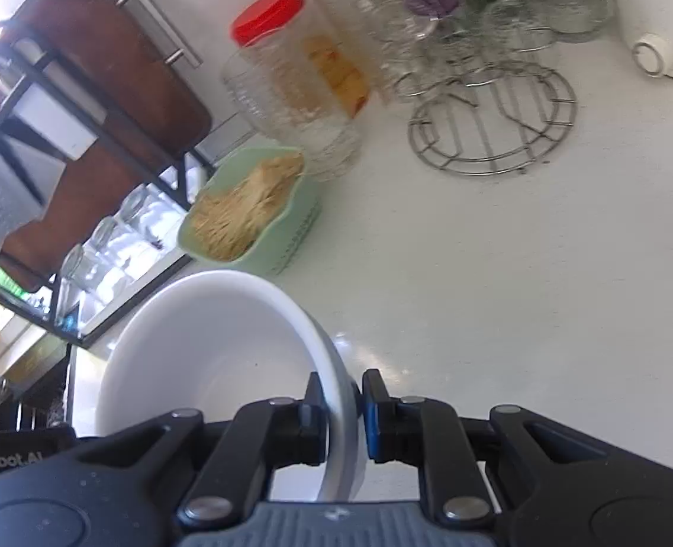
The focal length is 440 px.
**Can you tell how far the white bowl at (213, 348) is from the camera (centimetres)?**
about 17.0 centimetres

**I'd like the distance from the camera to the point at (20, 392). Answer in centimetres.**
about 64.6 centimetres

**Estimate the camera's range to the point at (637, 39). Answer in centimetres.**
about 29.7 centimetres

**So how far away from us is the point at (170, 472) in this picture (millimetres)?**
about 67 millimetres

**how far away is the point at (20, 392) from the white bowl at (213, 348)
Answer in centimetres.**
about 75.0 centimetres

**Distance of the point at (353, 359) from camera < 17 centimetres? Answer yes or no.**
no

